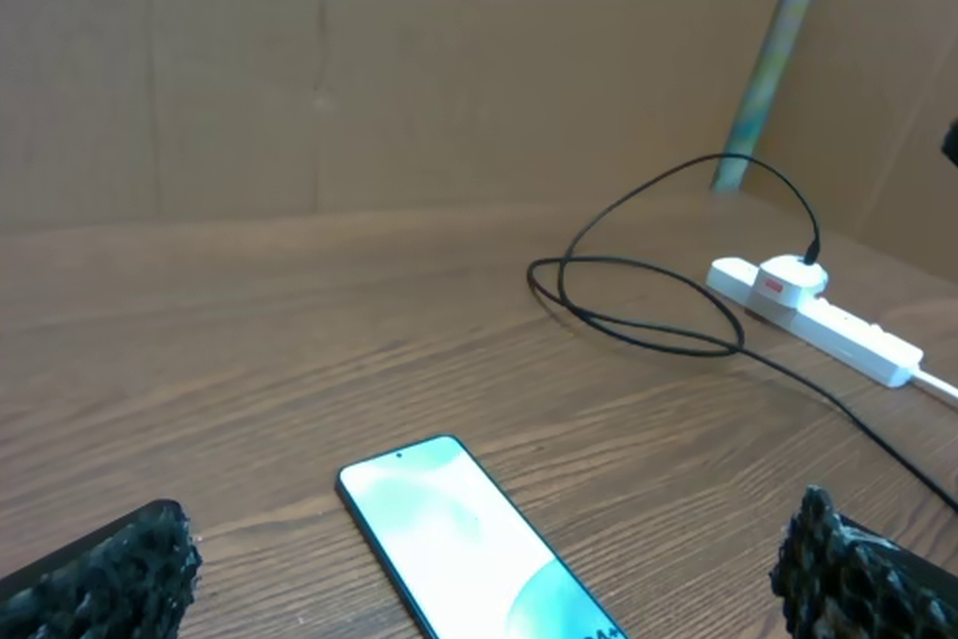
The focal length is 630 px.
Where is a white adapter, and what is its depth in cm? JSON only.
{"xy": [778, 287], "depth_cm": 58.2}
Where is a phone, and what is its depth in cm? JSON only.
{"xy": [501, 603], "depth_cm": 27.9}
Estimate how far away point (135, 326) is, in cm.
42.3
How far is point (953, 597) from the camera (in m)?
0.066
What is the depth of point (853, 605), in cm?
8.2
